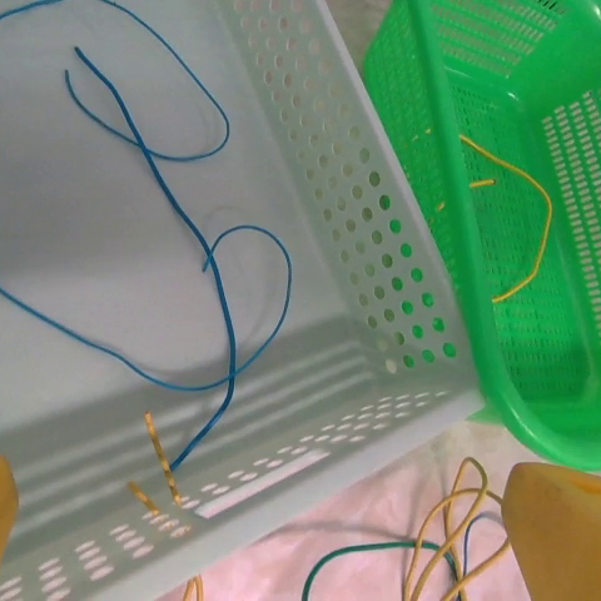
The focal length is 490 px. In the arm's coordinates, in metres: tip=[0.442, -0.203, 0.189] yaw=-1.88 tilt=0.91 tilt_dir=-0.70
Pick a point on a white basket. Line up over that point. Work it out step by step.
White basket: at (15, 168)
Going straight down, the gripper lands at: (105, 489)
Error right in the picture ~ -0.066 m
Error up in the picture ~ 0.158 m
Picture right, in the arm's axes = (cos(yaw), sin(yaw)) = (cos(-1.88), sin(-1.88)) = (-0.304, -0.953)
Picture up, in the arm's axes = (-sin(yaw), cos(yaw)) = (0.953, -0.304)
Move = error right * picture right + error up * picture up = -0.066 * (-0.304, -0.953) + 0.158 * (0.953, -0.304) = (0.171, 0.015) m
New position = tip + move = (0.442, -0.203) + (0.171, 0.015) = (0.613, -0.188) m
Length of the move = sqrt(0.171**2 + 0.015**2) = 0.172 m
Lined up before moving (within 0.02 m)? 0.172 >= 0.02, so no
